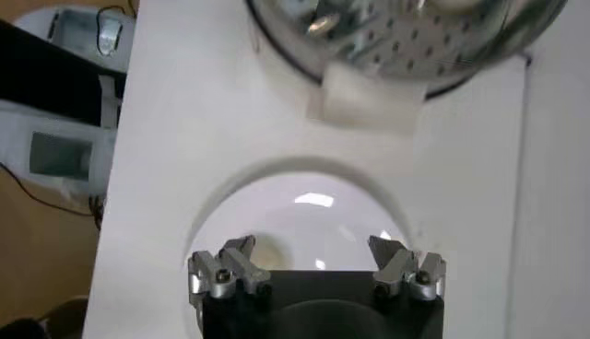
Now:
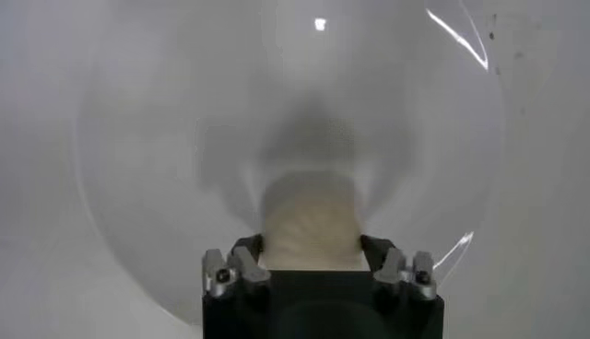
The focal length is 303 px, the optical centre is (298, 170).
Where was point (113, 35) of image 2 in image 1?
[209, 215]
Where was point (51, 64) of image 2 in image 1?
[172, 225]
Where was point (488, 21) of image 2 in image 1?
[421, 217]
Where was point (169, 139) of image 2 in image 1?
hidden
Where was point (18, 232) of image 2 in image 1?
[139, 316]
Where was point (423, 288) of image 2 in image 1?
on the gripper
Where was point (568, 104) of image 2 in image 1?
[471, 269]
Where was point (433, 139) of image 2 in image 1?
hidden
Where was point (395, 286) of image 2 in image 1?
on the gripper
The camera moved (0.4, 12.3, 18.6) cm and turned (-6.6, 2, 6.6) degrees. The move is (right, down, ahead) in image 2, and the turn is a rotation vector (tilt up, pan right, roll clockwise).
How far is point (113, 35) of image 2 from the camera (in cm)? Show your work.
Same point in image 1: (209, 215)
Lens distortion: small
Without the rotation = (209, 215) rotated by (6.6, -2, -6.6) degrees = (202, 191)
Shift in y = 191 - 35 = 156 px
Pixels from centre = 191 - 170 = 21 px
Depth = (focal length · move down - pixels from centre · move ahead) / shift = (303 · 12.3 - 21 · 18.6) / 156 = (3726.9 - 390.6) / 156 = 3336.3 / 156 = 21.4 cm
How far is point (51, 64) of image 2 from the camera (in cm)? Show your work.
Same point in image 1: (172, 225)
Lens distortion: small
Without the rotation = (172, 225) rotated by (6.6, -2, -6.6) degrees = (167, 205)
Shift in y = 205 - 64 = 141 px
Pixels from centre = 205 - 170 = 35 px
Depth = (focal length · move down - pixels from centre · move ahead) / shift = (303 · 12.3 - 35 · 18.6) / 141 = (3726.9 - 651) / 141 = 3075.9 / 141 = 21.8 cm
